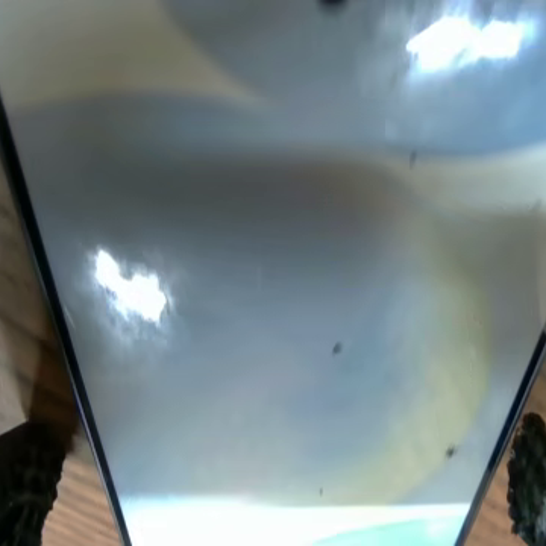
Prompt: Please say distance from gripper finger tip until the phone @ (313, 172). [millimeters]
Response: 56

